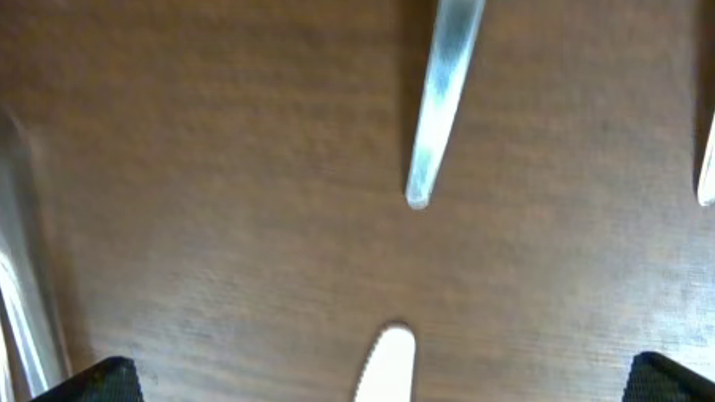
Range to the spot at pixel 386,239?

163 millimeters from the camera.

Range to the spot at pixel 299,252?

167 millimeters from the camera.

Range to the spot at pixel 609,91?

138 millimeters from the camera.

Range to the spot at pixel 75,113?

157 millimeters from the camera.

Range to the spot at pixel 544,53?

137 millimeters from the camera.

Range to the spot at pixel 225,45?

146 millimeters from the camera.

